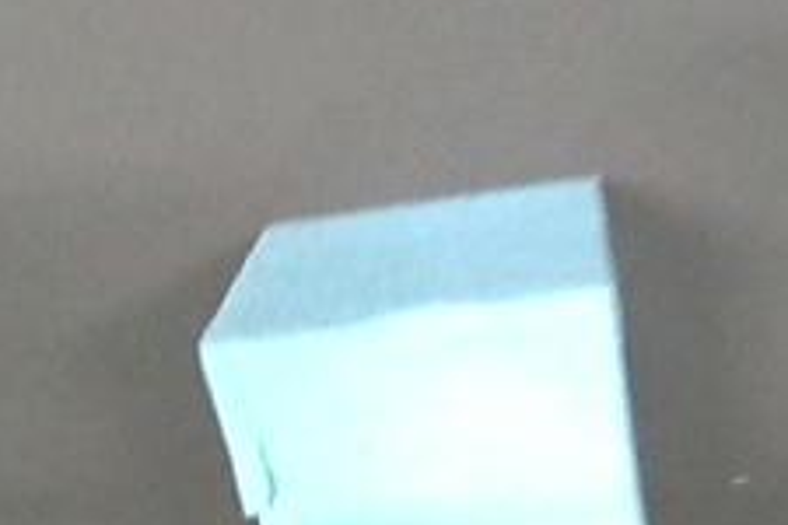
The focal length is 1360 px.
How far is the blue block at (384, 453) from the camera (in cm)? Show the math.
Physical size ≈ 5.5 cm
Endpoints: (236, 472), (629, 422)
Apparent size = √((629 - 236)² + (472 - 422)²) = 396 px
Distance from the camera = focal length × physical size / apparent size = 1360 × 5.5 / 396 = 18.9 cm
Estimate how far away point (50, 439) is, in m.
0.255
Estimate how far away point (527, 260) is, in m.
0.197
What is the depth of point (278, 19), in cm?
22.4
